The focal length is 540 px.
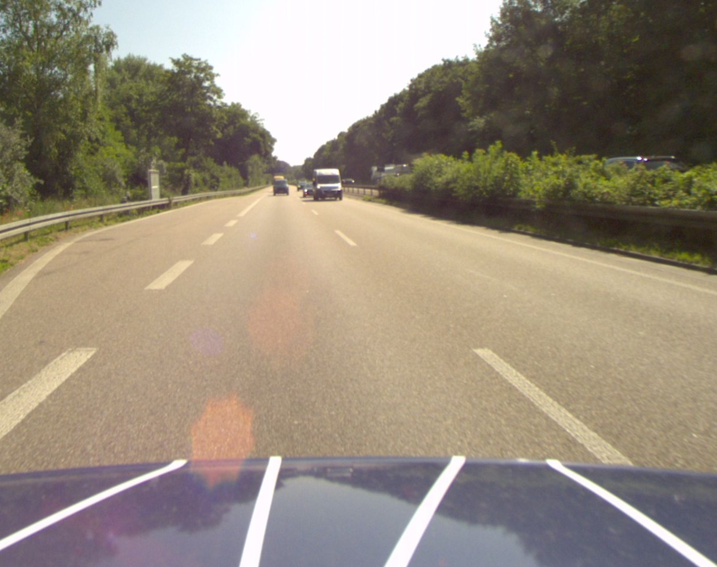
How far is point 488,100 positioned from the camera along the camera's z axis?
152 ft

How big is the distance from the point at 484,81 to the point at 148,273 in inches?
1708

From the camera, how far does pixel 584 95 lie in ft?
154

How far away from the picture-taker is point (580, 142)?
44.7m

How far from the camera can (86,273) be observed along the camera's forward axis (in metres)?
9.77

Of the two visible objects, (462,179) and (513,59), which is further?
(513,59)

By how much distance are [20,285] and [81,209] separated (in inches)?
516

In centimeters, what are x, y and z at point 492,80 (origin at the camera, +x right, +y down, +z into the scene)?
(1167, -1810, 4818)

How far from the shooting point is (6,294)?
7938 millimetres

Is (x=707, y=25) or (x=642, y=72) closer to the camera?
(x=707, y=25)

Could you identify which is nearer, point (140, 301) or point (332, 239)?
point (140, 301)

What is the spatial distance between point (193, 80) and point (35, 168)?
25.7 m

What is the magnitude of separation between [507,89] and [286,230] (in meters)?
33.7

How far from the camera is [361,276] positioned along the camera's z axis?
954cm

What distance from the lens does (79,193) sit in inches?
935

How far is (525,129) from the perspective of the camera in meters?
54.3

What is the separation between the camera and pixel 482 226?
17608mm

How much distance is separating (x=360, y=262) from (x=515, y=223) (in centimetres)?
725

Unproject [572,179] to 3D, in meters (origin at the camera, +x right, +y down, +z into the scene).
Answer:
(5.04, -2.59, 13.81)

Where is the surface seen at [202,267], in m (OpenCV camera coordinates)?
(-3.19, -0.32, 10.66)

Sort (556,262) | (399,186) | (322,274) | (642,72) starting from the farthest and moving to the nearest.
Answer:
1. (642,72)
2. (399,186)
3. (556,262)
4. (322,274)

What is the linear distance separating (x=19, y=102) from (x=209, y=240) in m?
12.9

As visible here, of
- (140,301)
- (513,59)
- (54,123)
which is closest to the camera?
(140,301)
